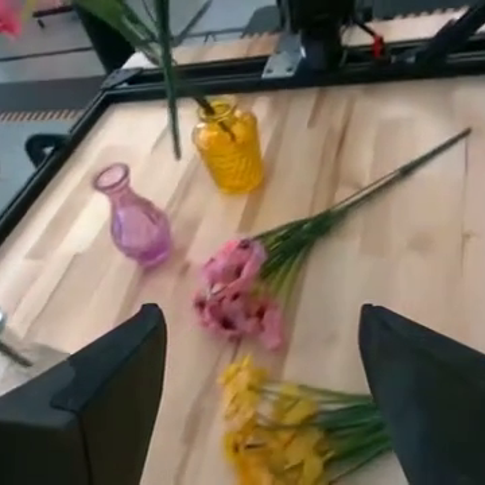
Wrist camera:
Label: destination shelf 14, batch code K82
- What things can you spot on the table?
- Two vases and some flowers
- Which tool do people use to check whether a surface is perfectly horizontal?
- A spirit level
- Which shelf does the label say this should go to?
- Shelf 14
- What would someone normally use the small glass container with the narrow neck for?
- It is normally used to hold and display cut flowers.
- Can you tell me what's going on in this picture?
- A gripper's two dark fingers reach over a wooden table with pink and yellow flowers lying near colored glass vases.
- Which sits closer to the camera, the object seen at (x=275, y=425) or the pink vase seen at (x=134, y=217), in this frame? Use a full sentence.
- In the depth comparison of the object seen at (x=275, y=425) and the pink vase seen at (x=134, y=217), the closer one is the object seen at (x=275, y=425).
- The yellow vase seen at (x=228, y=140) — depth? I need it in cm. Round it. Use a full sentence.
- The camera is separated from the yellow vase seen at (x=228, y=140) by 47 centimetres.
